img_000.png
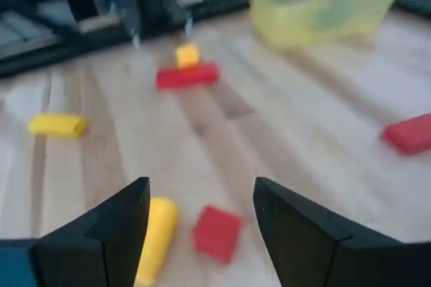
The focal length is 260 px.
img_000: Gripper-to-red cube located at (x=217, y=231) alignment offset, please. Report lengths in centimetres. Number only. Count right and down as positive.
(1.7, 6.9)
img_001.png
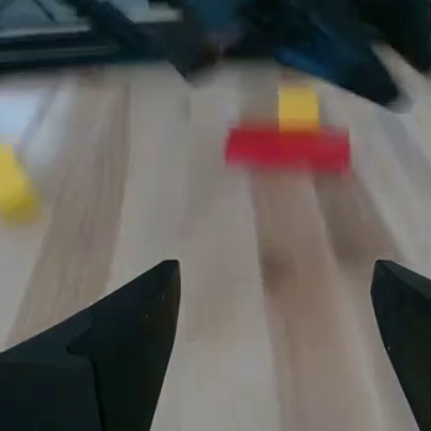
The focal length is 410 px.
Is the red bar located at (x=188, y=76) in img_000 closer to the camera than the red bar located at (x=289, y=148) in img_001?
No
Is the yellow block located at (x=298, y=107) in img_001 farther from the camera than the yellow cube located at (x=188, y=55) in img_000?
No
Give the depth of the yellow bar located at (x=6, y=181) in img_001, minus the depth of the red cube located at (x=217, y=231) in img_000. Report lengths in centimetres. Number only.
8.9
